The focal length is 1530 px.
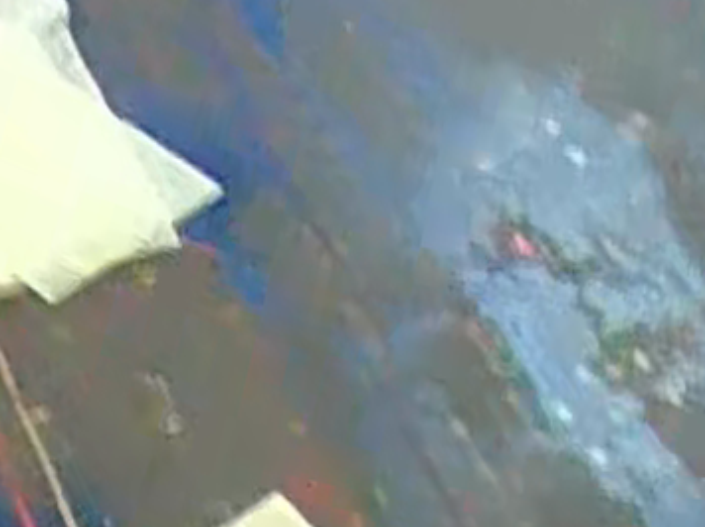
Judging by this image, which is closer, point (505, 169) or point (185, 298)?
point (185, 298)

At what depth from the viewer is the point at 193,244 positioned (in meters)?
0.782

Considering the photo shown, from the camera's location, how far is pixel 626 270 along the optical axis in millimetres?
771

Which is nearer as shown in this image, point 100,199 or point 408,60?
point 100,199

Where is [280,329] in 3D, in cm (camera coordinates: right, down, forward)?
(-3.5, 3.2, 74.5)

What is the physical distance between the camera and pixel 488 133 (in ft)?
3.115

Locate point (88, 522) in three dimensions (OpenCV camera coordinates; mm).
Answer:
(-113, 111, 661)

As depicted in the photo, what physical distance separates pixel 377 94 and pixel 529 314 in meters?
0.279

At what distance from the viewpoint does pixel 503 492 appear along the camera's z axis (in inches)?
27.30

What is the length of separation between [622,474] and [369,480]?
0.376 feet

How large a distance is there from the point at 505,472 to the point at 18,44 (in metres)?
0.394

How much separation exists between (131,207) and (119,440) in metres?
0.152

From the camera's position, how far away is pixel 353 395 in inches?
28.65

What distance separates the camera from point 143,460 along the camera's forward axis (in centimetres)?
68.6

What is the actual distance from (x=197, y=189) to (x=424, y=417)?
18.7 cm

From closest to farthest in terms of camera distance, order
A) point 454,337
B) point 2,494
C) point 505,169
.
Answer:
point 2,494, point 454,337, point 505,169

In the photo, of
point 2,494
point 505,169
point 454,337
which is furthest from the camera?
point 505,169

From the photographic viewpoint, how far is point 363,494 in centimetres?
69.2

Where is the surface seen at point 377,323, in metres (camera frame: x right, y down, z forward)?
(0.012, 0.030, 0.756)

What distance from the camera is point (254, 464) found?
27.14 inches

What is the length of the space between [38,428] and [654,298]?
30.2cm

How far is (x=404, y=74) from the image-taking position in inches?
37.84

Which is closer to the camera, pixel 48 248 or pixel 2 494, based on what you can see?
pixel 2 494
